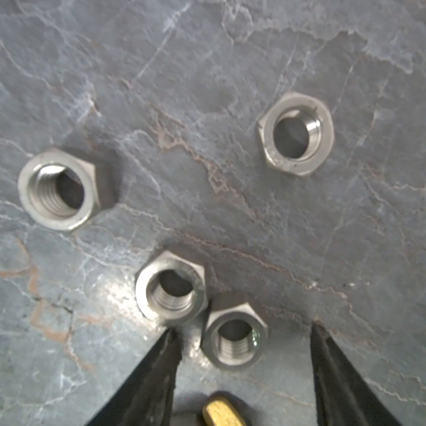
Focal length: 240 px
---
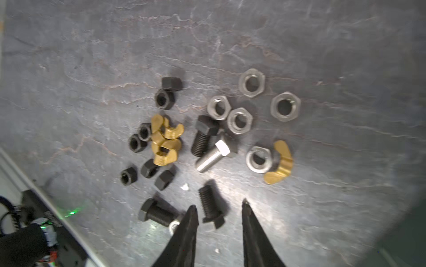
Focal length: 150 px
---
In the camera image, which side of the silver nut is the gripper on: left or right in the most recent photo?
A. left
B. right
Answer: A
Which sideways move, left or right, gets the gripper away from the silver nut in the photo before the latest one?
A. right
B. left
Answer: B
